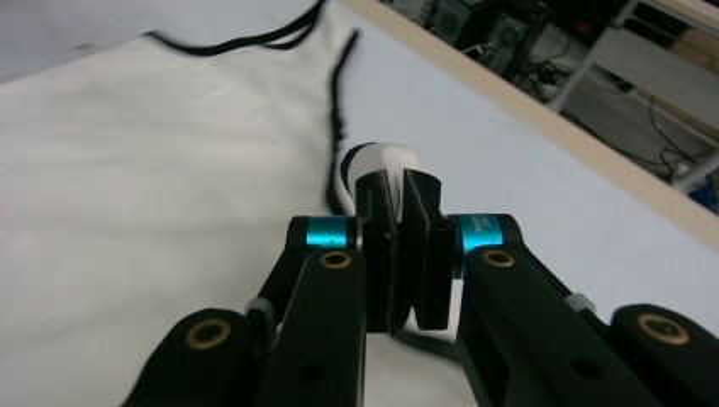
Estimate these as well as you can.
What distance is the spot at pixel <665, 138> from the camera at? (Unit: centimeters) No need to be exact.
174 centimeters from the camera.
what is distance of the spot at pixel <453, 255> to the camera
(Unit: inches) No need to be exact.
It's about 3 inches away.
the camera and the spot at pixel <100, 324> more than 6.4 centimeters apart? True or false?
True
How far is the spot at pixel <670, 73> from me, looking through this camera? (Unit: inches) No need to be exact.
Around 51 inches.
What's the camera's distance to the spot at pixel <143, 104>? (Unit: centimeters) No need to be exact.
I'd say 24 centimeters.
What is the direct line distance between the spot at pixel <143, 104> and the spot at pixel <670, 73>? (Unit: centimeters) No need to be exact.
Close to 169 centimeters.
